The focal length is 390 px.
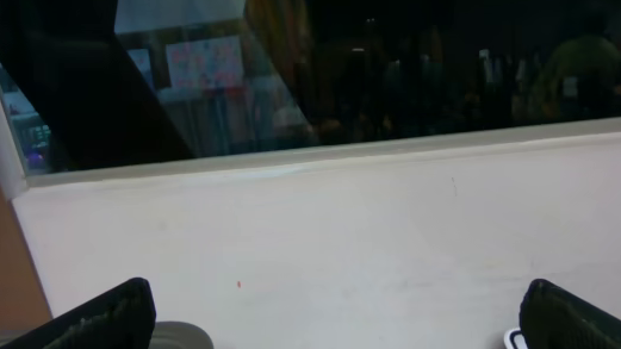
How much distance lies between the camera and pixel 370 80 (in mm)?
578

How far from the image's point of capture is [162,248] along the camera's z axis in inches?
25.64

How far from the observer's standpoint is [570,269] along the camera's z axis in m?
0.584

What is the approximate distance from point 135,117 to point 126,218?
0.164m

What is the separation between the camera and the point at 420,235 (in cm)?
59.6

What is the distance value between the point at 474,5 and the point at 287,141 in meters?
0.341

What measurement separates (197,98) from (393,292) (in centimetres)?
44.2

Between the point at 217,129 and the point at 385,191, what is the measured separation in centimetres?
28.2

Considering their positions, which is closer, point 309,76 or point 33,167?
point 309,76

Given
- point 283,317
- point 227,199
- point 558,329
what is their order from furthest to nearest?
point 283,317
point 227,199
point 558,329

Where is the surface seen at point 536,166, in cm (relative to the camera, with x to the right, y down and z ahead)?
(33.3, -1.2, 54.7)

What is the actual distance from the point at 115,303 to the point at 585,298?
722 millimetres

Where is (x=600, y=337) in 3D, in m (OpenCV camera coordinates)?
(0.052, 0.029, 0.066)

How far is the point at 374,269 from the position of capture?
0.621 meters

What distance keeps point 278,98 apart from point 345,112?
0.105m

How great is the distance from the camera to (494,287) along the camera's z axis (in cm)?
60.7

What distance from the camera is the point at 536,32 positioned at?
53.2 centimetres

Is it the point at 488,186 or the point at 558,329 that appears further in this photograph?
the point at 488,186

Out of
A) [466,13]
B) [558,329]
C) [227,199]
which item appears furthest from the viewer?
[227,199]

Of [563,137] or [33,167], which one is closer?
[563,137]

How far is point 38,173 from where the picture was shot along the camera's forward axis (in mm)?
677

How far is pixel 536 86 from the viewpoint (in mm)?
553

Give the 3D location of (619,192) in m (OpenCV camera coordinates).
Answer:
(0.458, 0.027, 0.543)
